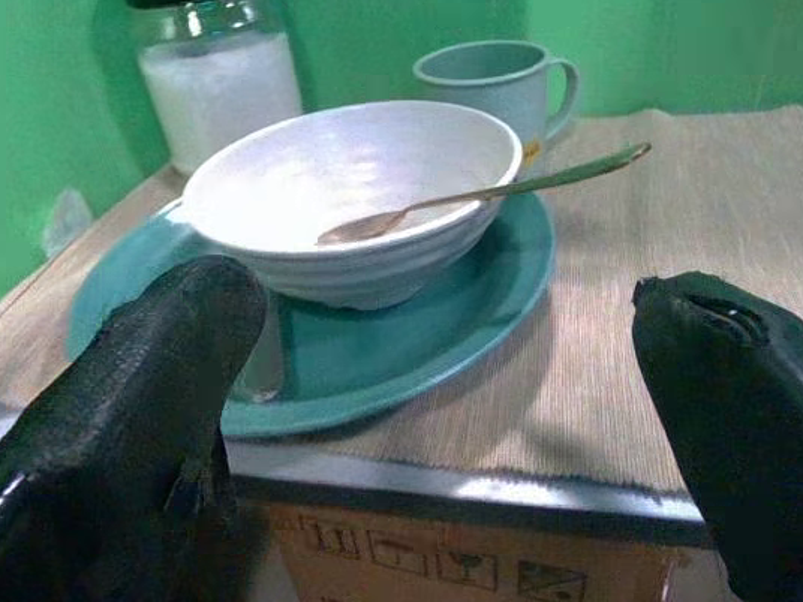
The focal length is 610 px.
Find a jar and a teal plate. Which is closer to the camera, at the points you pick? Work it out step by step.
Jar: at (214, 56), depth ≈ 40.7 cm
Teal plate: at (354, 363), depth ≈ 26.6 cm
Compare the depths: 26.6 < 40.7
Closer to the camera: teal plate
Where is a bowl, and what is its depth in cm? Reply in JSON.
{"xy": [307, 174], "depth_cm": 33.5}
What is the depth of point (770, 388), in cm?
6.8
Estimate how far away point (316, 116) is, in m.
0.344
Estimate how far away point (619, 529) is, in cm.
20.9
